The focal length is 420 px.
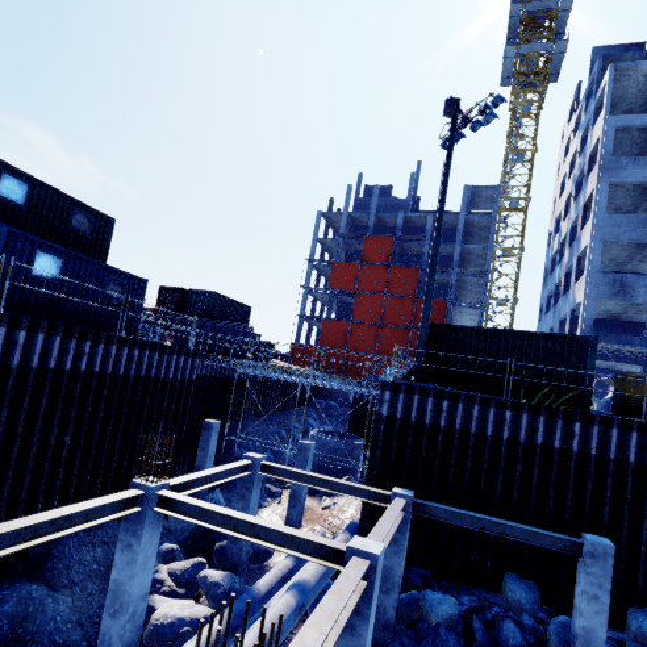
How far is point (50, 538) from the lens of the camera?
691 centimetres

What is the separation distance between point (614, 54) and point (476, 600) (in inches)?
1608

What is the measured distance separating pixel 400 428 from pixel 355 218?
51.5 meters

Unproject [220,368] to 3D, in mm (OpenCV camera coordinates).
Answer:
(-6600, 2968, 26777)

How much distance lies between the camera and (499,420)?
13.9m

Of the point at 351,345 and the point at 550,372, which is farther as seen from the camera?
the point at 351,345

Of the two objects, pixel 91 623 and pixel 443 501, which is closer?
pixel 91 623

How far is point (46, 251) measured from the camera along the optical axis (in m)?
13.7

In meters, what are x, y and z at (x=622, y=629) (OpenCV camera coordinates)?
(8.69, 8.91, 11.85)

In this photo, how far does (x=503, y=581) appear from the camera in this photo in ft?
41.9

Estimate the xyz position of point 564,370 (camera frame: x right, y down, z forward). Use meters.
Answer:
(8.29, 1.64, 14.42)

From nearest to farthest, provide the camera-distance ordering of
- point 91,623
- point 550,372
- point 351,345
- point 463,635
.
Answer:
point 91,623 < point 463,635 < point 550,372 < point 351,345

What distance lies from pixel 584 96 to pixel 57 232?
42.9 metres

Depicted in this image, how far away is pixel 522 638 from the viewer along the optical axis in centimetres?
1106

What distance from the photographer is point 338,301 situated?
63124 mm

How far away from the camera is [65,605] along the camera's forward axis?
33.5 feet

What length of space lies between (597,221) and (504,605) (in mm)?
25705

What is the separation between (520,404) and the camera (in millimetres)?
13754

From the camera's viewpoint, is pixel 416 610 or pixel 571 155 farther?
pixel 571 155

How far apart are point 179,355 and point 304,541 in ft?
34.8

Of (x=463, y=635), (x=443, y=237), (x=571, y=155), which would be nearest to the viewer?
(x=463, y=635)

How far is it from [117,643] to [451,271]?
172ft

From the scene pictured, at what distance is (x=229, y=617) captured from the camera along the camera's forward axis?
333 centimetres
